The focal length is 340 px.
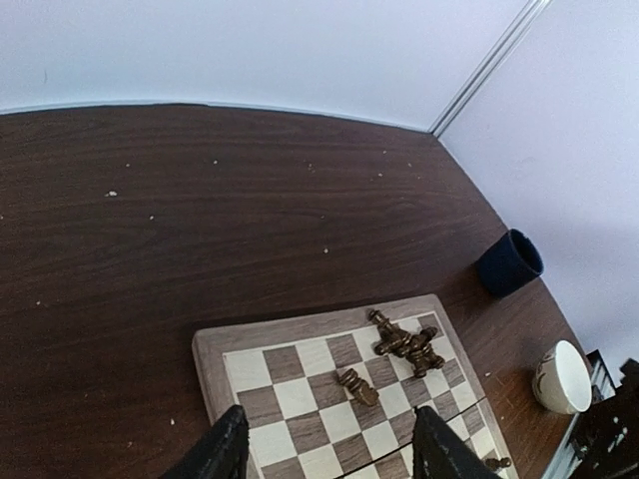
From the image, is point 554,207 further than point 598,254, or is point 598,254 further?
point 554,207

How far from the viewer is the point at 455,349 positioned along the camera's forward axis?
36.2 centimetres

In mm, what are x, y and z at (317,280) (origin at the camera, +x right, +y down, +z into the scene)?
(-13, 34, 364)

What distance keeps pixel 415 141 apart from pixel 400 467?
669 mm

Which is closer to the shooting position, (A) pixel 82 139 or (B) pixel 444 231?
(A) pixel 82 139

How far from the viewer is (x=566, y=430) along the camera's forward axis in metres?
0.40

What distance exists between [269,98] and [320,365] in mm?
461

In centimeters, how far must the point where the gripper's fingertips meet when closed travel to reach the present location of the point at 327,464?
17.5

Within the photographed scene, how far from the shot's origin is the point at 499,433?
0.31 metres

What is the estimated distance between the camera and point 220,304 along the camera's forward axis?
0.967ft

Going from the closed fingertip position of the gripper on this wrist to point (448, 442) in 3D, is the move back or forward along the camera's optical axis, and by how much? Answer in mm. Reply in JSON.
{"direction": "back", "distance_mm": 24}

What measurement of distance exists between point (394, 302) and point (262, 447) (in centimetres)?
21.0

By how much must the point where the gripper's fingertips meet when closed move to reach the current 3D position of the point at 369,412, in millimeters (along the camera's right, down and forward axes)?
(35, 89, 177)

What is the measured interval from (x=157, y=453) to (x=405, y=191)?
0.52 metres

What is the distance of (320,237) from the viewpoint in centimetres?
40.5

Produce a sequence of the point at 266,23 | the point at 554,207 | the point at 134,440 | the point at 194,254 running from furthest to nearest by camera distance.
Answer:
the point at 554,207, the point at 266,23, the point at 194,254, the point at 134,440

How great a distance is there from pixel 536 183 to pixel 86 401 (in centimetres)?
87.0

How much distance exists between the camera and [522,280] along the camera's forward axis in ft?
1.53

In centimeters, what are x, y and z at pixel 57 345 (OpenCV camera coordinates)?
(-21.6, 7.6, 20.1)

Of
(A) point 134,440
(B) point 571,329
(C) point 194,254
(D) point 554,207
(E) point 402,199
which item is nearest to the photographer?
(A) point 134,440

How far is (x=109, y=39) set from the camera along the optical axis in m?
0.32

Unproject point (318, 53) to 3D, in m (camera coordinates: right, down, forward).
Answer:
(-0.018, -0.335, 0.508)

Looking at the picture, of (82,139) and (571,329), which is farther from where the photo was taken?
(571,329)

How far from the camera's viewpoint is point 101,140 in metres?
0.33

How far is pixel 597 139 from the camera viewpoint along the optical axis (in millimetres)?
539

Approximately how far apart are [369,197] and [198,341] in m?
0.35

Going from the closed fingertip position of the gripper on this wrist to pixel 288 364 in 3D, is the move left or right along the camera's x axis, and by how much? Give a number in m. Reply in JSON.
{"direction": "left", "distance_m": 0.035}
